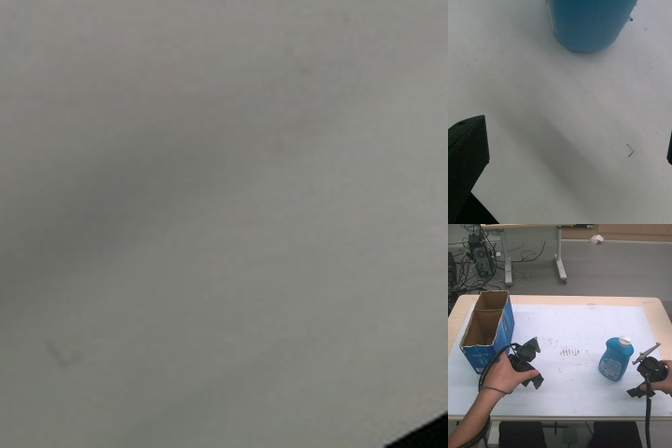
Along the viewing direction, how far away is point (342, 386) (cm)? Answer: 18.0
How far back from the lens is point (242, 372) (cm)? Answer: 17.4
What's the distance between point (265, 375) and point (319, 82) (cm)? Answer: 6.8
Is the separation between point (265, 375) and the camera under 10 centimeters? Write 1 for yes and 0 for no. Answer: 0
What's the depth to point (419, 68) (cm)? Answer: 16.6
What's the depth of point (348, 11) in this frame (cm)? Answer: 15.9
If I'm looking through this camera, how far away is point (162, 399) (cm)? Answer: 17.1
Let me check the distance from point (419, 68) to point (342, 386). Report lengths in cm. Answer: 7.4
